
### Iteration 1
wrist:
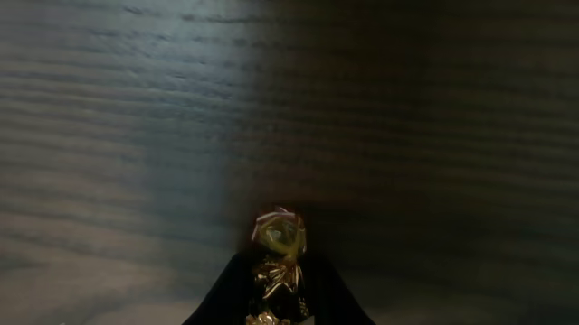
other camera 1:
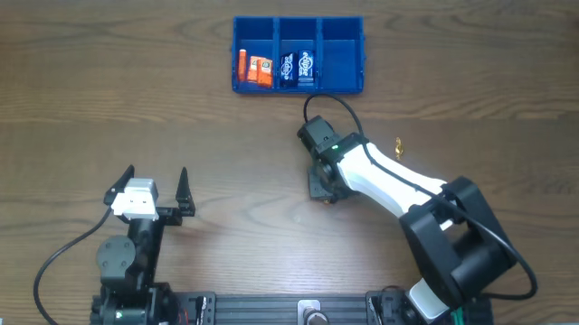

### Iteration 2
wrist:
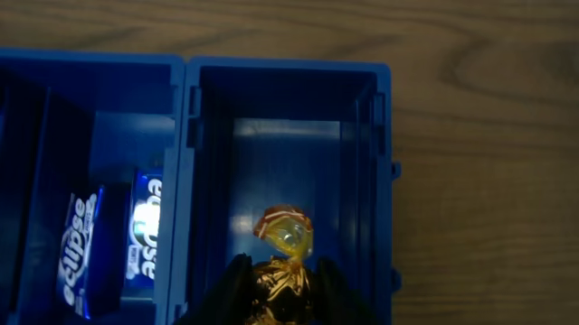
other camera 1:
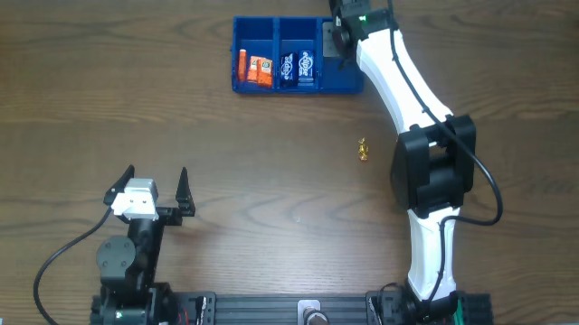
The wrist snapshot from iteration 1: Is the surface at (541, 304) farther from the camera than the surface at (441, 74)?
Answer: yep
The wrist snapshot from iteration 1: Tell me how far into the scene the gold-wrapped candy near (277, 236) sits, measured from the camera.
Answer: I'd estimate 8.7 centimetres.
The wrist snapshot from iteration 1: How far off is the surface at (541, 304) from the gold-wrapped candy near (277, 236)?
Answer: Roughly 9.4 centimetres.
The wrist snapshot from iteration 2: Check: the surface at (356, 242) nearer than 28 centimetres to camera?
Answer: yep
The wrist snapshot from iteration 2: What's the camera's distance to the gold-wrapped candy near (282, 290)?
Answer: The gold-wrapped candy near (282, 290) sits about 8.0 centimetres away.
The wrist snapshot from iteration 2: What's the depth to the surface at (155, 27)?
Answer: Somewhere near 23.0 centimetres.
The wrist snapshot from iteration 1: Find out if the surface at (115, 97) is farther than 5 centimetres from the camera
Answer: yep
